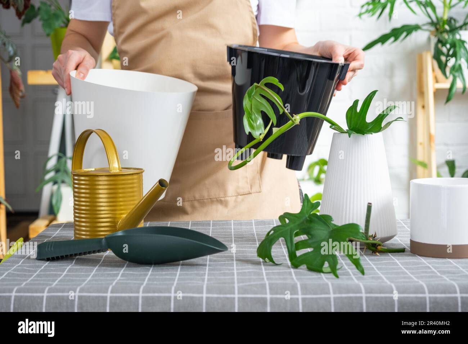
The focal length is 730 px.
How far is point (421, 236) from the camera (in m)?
1.149
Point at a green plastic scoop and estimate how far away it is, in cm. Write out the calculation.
Position in the image: (138, 245)
Endpoints: (37, 248), (221, 243)
Apparent size = √((221 − 37)² + (248 − 243)²) = 184 px
Actual size ≈ 28.0 cm
Depth = focal length × actual size ÷ apparent size = 730 × 28.0 ÷ 184 = 111.1 cm
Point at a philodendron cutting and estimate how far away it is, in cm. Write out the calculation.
Position in the image: (263, 105)
Endpoints: (244, 120), (400, 117)
Apparent size = √((400 − 244)² + (120 − 117)²) = 156 px
Actual size ≈ 25.0 cm
Depth = focal length × actual size ÷ apparent size = 730 × 25.0 ÷ 156 = 117.0 cm
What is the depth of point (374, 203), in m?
1.192
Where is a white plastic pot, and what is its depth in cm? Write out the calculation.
Position in the image: (133, 118)
Endpoints: (72, 86), (179, 142)
Apparent size = √((179 − 72)² + (142 − 86)²) = 121 px
Actual size ≈ 22.0 cm
Depth = focal length × actual size ÷ apparent size = 730 × 22.0 ÷ 121 = 132.7 cm
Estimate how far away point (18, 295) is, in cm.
100.5
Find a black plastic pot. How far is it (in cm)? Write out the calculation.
Position in the image: (296, 94)
Endpoints: (262, 48), (311, 152)
Apparent size = √((311 − 262)² + (152 − 48)²) = 115 px
Actual size ≈ 19.9 cm
Depth = focal length × actual size ÷ apparent size = 730 × 19.9 ÷ 115 = 126.3 cm
